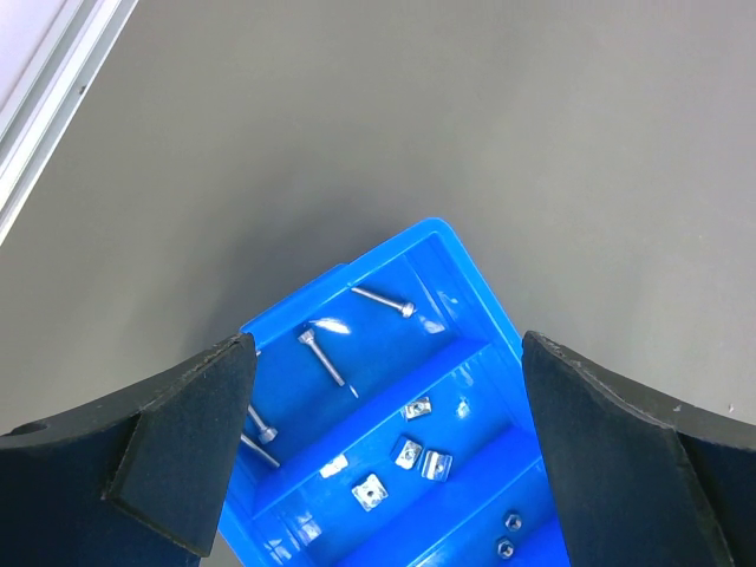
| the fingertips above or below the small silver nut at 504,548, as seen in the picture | above |
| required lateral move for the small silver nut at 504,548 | right |
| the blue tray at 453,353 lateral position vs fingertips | right by 4.6 cm |
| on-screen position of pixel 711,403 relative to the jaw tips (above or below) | below |
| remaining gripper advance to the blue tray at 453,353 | 9.0 cm |
